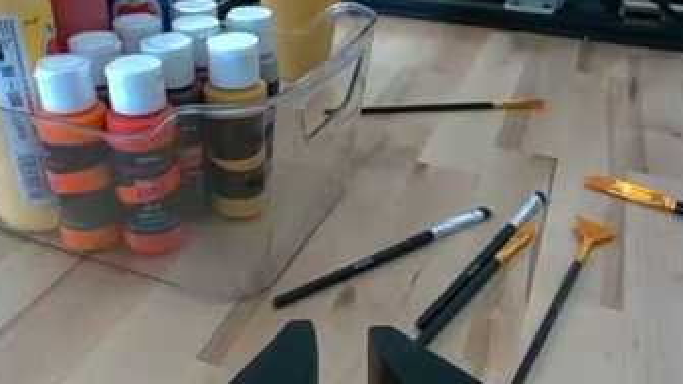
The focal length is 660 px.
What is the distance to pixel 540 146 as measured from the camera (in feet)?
1.595

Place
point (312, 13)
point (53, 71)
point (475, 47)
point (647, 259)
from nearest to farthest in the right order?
1. point (53, 71)
2. point (647, 259)
3. point (312, 13)
4. point (475, 47)

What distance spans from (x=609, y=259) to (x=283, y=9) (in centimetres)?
32.2

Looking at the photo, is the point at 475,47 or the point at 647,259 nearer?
the point at 647,259

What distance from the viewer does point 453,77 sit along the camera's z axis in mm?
602

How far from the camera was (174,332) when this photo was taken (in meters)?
0.289

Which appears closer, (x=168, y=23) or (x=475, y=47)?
(x=168, y=23)

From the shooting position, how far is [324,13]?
0.506m

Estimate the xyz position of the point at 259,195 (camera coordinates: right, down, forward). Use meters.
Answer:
(-0.043, 0.002, 0.335)

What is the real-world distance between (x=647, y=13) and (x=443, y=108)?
1.096 feet

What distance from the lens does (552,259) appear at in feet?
1.207

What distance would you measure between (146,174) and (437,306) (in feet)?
0.516

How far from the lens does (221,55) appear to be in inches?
13.38

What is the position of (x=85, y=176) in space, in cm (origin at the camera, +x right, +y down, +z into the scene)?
(-12.8, -0.8, 31.8)

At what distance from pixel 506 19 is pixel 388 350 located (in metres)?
0.689

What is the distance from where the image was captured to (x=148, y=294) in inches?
12.43

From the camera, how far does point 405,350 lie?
0.094m

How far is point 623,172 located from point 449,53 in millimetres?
245

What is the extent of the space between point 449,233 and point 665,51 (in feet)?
1.369

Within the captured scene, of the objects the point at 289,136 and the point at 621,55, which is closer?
the point at 289,136

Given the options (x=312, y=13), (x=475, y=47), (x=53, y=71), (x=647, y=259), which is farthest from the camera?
(x=475, y=47)

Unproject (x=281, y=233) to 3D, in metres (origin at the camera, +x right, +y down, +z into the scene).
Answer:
(-0.033, 0.023, 0.357)

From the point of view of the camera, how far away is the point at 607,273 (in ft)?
1.184
